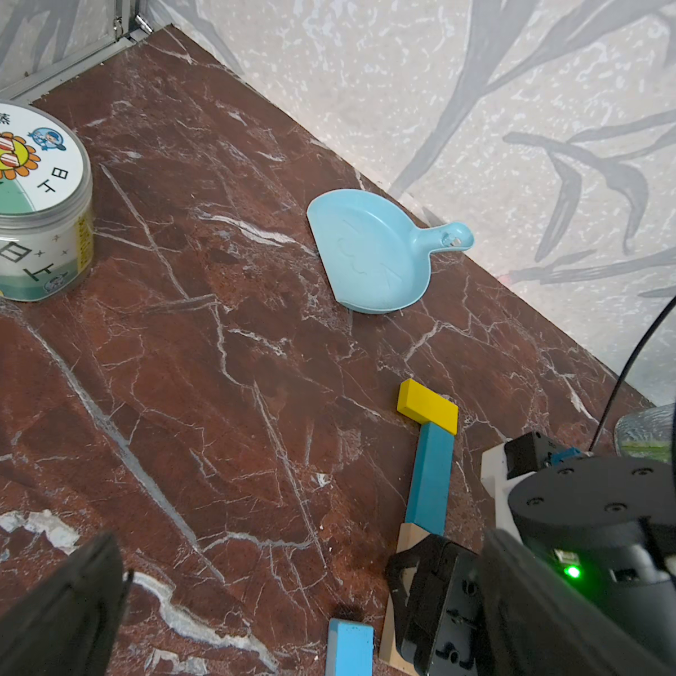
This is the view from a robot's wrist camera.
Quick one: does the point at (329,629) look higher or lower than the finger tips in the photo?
Lower.

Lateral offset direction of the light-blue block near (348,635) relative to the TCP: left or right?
Right.

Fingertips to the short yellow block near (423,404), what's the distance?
29.4 cm.

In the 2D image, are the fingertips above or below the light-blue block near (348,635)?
Above.

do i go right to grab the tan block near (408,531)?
Yes.

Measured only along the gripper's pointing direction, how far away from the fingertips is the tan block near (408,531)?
14.6 cm.

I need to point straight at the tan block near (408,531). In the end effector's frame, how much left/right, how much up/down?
Right by 9.0 cm; down by 18.4 cm.

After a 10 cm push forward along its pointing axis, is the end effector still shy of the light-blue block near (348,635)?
No.

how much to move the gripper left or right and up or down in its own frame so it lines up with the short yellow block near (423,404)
Right by 12.0 cm; down by 13.2 cm.

